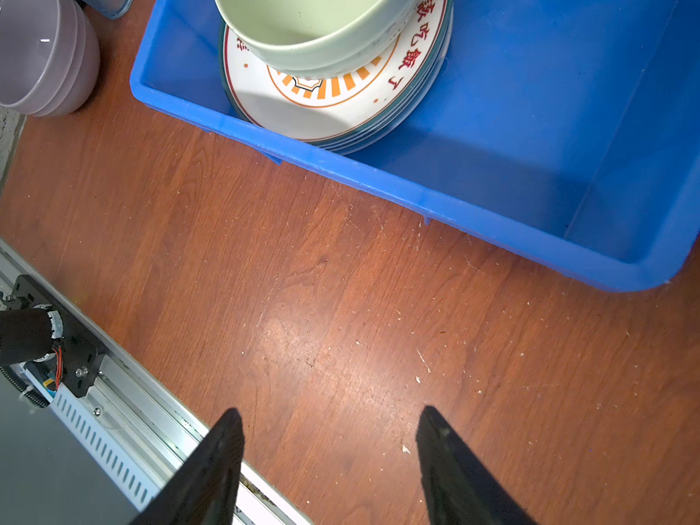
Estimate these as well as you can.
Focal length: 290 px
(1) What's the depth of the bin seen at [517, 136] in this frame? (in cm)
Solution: 23.6cm
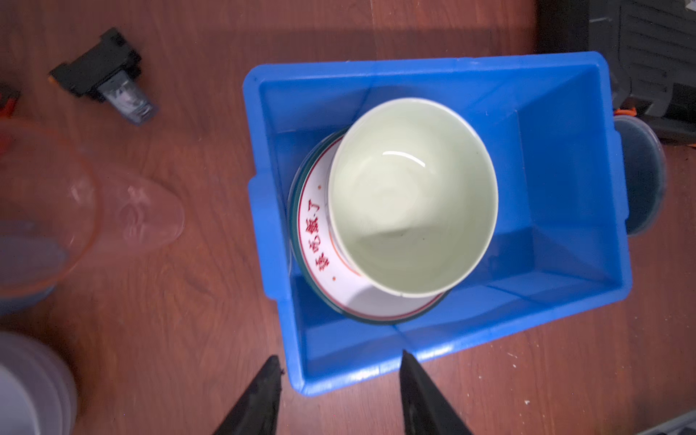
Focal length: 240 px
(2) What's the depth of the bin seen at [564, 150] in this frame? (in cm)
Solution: 29.8cm
